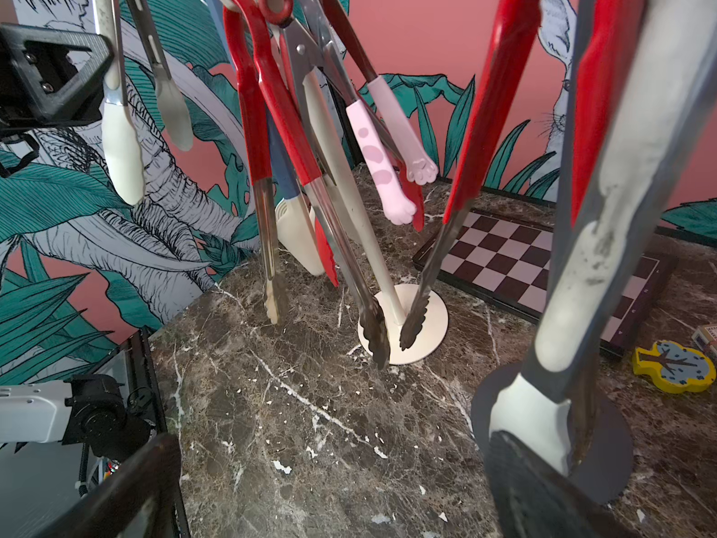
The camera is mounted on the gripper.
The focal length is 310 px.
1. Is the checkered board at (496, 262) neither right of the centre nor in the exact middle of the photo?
No
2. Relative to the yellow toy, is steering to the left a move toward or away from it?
Away from
